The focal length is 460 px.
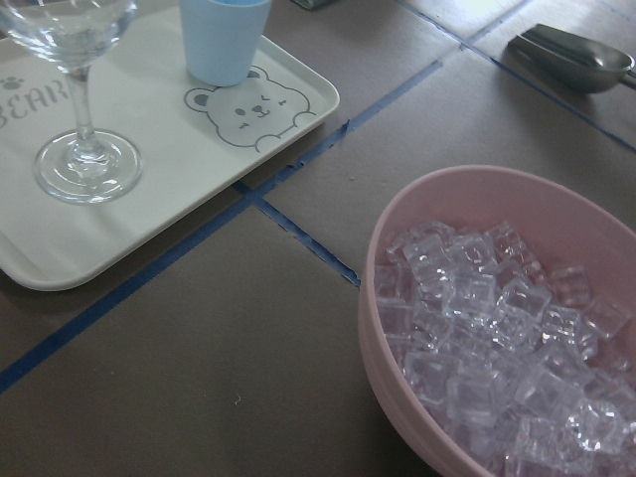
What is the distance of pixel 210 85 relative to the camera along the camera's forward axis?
0.412 metres

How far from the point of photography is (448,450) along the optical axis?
18.1cm

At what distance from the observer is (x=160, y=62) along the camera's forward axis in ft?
1.357

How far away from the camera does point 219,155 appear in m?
0.367

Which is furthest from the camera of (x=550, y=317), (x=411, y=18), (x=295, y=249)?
(x=411, y=18)

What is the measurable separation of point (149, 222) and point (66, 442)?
0.468ft

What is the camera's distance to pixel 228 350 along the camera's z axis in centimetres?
28.0

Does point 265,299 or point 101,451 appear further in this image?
point 265,299

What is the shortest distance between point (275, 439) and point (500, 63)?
1.714ft

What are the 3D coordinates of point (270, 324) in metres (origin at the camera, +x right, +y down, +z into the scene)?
(-0.031, 0.053, 0.297)

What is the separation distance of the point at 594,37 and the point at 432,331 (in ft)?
2.235

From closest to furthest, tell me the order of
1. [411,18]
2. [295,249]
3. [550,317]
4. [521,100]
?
[550,317]
[295,249]
[521,100]
[411,18]

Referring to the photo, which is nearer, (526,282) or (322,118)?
(526,282)

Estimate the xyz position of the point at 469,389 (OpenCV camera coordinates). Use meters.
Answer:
(0.073, 0.072, 0.224)

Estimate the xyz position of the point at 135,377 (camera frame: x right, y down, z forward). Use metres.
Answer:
(-0.102, 0.076, 0.258)

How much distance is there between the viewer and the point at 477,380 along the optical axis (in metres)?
0.227

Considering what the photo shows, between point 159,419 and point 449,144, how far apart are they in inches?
13.84

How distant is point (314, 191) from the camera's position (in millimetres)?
372

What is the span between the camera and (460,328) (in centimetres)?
24.7

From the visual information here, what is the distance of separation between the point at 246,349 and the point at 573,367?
18.7 centimetres

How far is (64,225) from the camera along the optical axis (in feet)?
0.983

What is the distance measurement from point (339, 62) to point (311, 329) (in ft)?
1.019
